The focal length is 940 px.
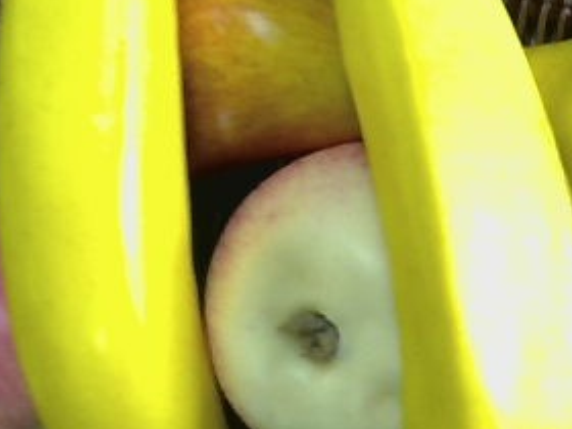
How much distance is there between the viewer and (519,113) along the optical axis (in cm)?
19.3

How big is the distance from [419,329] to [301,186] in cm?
5.5

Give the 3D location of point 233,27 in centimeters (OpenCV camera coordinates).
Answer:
(-1.3, -4.7, 23.7)

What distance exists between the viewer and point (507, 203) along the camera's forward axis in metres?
0.185

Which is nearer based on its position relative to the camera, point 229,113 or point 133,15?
point 133,15

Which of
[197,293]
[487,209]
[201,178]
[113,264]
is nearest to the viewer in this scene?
[487,209]

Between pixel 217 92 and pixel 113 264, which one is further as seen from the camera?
pixel 217 92

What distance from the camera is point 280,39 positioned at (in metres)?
0.236

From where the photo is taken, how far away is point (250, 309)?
0.222m

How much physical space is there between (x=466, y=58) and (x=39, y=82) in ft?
0.303

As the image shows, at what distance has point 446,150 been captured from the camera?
18.7 centimetres

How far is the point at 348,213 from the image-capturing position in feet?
0.717

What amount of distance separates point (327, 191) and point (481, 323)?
5.8cm

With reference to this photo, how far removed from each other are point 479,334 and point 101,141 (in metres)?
0.089

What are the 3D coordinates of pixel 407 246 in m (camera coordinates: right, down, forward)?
(0.025, 0.006, 0.191)

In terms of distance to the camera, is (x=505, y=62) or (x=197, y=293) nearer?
(x=505, y=62)

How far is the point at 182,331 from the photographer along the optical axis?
21.9 centimetres

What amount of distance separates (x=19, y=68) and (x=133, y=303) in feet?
0.188

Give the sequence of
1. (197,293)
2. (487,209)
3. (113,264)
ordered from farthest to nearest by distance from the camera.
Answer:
1. (197,293)
2. (113,264)
3. (487,209)

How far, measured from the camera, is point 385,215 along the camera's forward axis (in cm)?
19.9

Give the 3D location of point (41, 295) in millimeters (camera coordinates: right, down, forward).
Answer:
(-52, 17, 208)

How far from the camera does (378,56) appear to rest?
0.201m

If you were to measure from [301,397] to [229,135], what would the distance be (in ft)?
0.224
